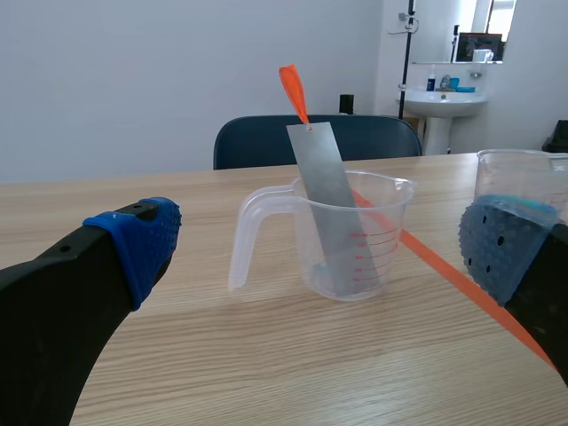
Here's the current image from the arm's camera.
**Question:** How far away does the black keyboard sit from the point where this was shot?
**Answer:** I can't answer that: there isn't a black keyboard in the photo.

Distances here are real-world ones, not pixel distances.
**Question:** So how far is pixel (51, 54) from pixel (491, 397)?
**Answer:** about 1.46 meters

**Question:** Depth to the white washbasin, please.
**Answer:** about 2.21 meters

